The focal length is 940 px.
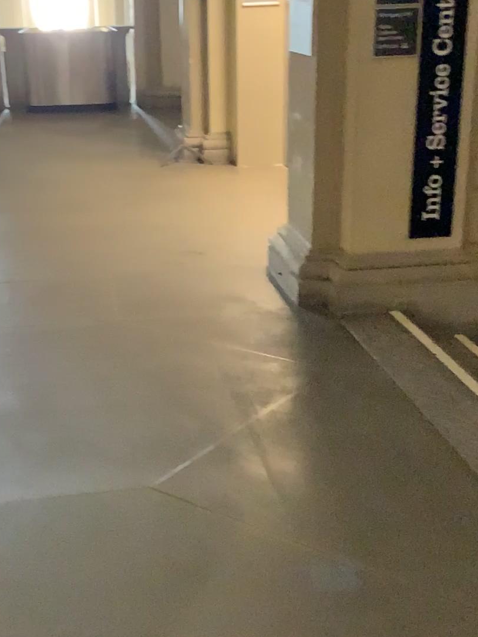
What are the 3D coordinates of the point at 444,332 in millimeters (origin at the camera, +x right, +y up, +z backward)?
(952, -63, -4397)

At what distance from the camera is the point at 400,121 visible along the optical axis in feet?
14.2

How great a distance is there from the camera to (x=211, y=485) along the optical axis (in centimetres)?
296

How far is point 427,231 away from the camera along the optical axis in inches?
177

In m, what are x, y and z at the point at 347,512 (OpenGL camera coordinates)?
(0.32, -0.58, -2.82)

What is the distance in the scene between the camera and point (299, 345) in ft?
13.4

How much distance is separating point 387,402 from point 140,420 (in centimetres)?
92

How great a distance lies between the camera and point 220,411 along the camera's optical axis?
3480 millimetres

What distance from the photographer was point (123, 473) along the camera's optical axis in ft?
10.0

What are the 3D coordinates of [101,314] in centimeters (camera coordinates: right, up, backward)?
(-66, 2, -446)

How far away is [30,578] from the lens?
250 centimetres

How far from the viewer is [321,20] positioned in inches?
171

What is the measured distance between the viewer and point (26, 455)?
3.16 m
